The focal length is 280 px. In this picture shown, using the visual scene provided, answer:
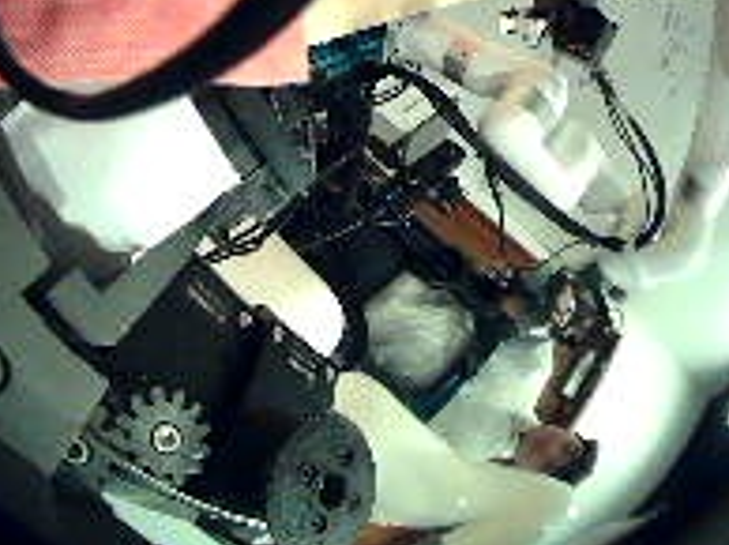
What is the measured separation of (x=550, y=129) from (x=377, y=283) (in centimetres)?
55.1

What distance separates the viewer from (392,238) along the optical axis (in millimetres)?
826

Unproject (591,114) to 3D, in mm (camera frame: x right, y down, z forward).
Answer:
(975, -493, 895)

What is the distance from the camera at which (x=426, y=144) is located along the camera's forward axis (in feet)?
4.68

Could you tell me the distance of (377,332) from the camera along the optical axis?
0.75 m

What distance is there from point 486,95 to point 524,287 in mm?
522

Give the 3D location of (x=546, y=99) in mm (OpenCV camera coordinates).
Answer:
(266, -201, 313)

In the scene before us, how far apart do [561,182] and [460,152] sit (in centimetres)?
16.0

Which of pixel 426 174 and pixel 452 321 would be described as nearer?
pixel 426 174

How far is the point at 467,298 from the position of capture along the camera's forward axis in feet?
2.60

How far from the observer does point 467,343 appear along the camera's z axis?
29.29 inches

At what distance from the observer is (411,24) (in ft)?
1.17

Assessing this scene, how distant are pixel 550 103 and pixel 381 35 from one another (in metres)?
0.31

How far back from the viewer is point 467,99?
1.25m

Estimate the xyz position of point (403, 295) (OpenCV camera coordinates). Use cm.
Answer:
(9.7, 5.9, 77.2)

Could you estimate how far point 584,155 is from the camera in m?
0.33

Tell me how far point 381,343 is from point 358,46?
0.66 m

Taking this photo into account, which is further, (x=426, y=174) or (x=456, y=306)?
(x=456, y=306)

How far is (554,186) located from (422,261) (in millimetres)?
463

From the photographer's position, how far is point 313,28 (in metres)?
0.24
